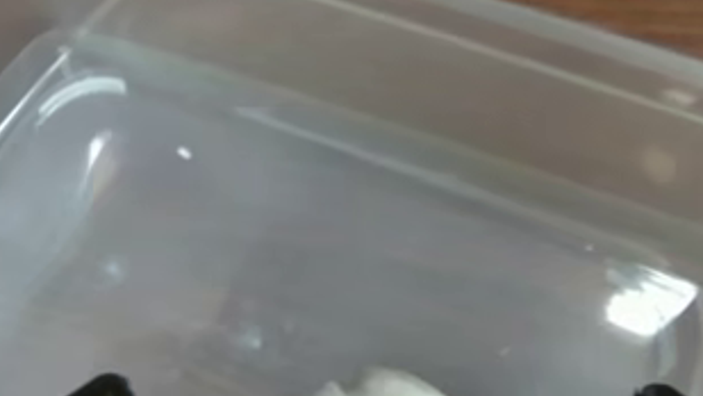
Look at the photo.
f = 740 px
nearer to lens (the surface at 114,165 / the surface at 597,85) ... The surface at 597,85
nearer to lens (the surface at 631,124 / the surface at 401,142) ... The surface at 631,124
nearer to lens (the surface at 492,149 / the surface at 540,60) ... The surface at 540,60
range to the surface at 478,114 ... 25 centimeters
3D distance between the surface at 540,60 and the surface at 114,165 ... 19 centimeters
Euclidean the surface at 492,149–the surface at 631,124 ... 7 centimeters
line length the surface at 401,142 to the surface at 597,85 ... 11 centimeters
